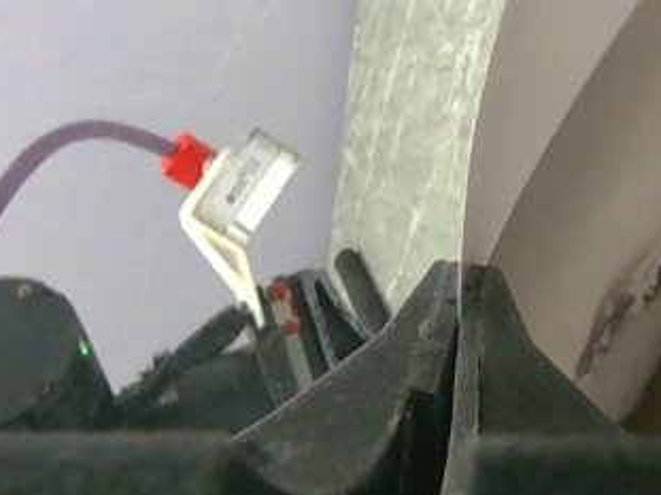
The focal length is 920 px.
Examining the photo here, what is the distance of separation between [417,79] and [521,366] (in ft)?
1.65

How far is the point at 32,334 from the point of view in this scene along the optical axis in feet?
1.03

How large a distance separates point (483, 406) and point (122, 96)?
0.68 meters

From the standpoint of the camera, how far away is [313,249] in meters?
0.80

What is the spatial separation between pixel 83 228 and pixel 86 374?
45.3 cm

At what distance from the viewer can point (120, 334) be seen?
0.79 m

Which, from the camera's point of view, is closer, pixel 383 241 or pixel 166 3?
pixel 383 241

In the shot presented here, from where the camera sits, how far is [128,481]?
3.5 centimetres

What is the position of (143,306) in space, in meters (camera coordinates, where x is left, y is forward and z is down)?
(0.145, 0.785, 0.046)

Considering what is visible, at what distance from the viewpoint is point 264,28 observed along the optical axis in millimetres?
735

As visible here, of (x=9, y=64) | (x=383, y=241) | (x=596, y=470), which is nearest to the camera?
(x=596, y=470)

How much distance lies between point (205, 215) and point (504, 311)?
10.31 inches

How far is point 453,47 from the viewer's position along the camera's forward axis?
0.53 meters

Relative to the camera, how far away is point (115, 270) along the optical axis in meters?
0.77

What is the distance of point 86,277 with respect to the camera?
76.7 centimetres

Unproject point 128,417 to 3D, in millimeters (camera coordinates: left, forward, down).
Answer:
(72, 368, 62)

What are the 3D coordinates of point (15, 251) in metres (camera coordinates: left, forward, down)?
(0.231, 0.750, 0.001)

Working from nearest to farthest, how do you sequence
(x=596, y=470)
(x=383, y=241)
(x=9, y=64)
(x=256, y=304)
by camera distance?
1. (x=596, y=470)
2. (x=256, y=304)
3. (x=383, y=241)
4. (x=9, y=64)

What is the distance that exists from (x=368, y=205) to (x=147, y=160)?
0.19 m

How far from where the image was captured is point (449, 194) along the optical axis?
0.53 metres

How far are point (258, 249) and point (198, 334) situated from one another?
0.40 m

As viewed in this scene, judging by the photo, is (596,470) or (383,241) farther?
(383,241)
